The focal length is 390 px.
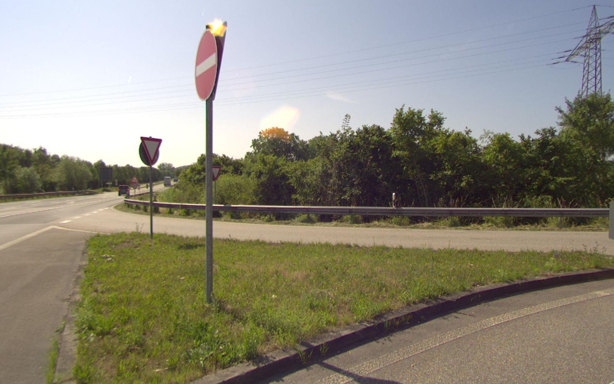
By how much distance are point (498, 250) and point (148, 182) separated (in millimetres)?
73220

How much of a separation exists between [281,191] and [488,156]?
13317 millimetres

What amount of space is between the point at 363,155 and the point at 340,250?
17.8 m

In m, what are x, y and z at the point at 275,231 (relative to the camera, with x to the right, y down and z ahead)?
(-1.12, 1.36, 13.98)

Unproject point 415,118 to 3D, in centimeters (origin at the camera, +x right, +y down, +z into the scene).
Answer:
(586, -385, 2137)

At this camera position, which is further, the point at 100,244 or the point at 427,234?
the point at 427,234

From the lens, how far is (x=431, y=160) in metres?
24.3

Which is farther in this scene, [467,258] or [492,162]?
[492,162]

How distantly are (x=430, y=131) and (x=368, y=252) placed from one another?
47.3ft

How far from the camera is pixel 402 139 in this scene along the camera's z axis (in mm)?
22059

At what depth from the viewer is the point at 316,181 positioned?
2496 cm

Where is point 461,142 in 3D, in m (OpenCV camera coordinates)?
(8.32, -2.56, 21.22)

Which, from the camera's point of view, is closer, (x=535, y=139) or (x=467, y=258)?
(x=467, y=258)

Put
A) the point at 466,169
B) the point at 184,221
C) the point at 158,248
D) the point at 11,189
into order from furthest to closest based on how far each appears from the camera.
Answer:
the point at 11,189, the point at 466,169, the point at 184,221, the point at 158,248

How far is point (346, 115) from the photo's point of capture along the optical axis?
2219 centimetres

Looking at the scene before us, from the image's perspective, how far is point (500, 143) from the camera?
21.9m

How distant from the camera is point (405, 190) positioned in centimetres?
2437

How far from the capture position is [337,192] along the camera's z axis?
24446mm

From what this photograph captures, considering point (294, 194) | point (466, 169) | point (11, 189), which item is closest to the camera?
point (466, 169)

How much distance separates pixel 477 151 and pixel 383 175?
5217 mm

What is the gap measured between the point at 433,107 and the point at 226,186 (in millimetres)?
22468

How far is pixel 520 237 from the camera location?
12.1 meters

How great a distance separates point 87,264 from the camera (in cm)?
678
